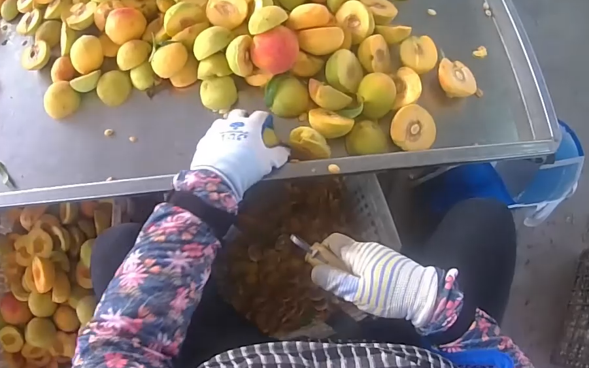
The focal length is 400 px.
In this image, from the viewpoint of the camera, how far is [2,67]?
24.44 inches

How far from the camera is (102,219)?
28.45 inches

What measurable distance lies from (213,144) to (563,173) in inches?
29.84

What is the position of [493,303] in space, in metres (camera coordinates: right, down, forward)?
(0.268, 0.153, 0.466)

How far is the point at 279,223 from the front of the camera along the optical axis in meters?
0.916

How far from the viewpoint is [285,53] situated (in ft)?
1.741

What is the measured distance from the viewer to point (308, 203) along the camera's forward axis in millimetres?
938

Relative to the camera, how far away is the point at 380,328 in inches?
20.28

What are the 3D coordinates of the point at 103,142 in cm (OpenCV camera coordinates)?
(-29.4, -6.5, 56.8)

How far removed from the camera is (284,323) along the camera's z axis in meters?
0.859

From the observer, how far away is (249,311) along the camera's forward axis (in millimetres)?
862

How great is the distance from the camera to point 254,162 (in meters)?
0.456

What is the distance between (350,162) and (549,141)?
32.9 centimetres

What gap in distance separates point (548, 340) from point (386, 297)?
2.788ft

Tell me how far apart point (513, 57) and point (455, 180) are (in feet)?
0.906

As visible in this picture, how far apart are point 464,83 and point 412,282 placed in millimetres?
348

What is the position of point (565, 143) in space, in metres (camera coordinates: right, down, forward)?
(0.600, -0.087, 0.731)

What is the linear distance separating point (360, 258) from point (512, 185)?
0.659m
